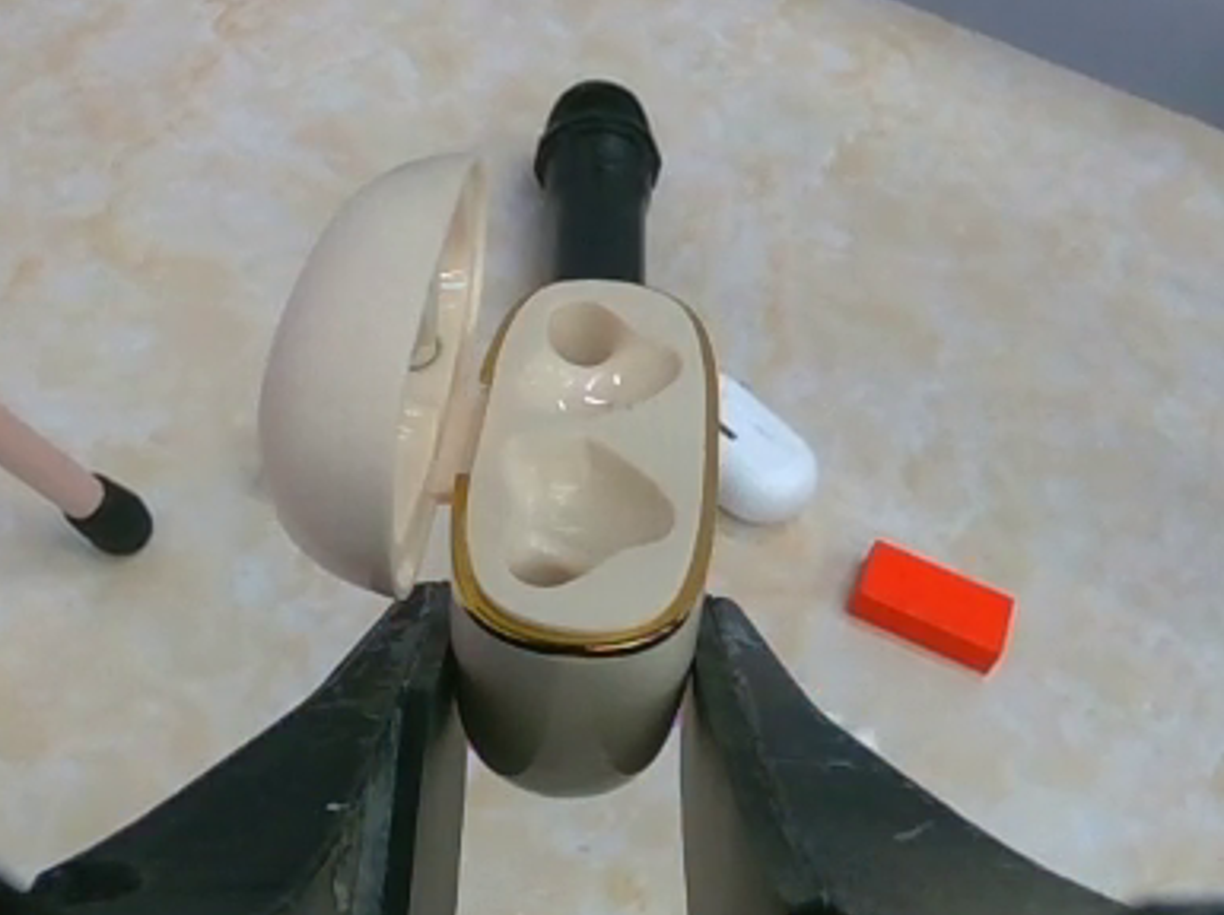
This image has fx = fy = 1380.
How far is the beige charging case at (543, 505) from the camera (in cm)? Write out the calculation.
True span ≈ 4.1 cm
Edges: (284, 322), (694, 612)
Span in the image = √((694 - 284)² + (612 - 322)²) = 502 px
Distance = focal length × true span / span in the image = 1380 × 4.1 / 502 = 11.3 cm
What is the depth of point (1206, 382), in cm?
56.8
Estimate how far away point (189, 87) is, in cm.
58.2
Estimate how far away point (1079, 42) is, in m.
0.77
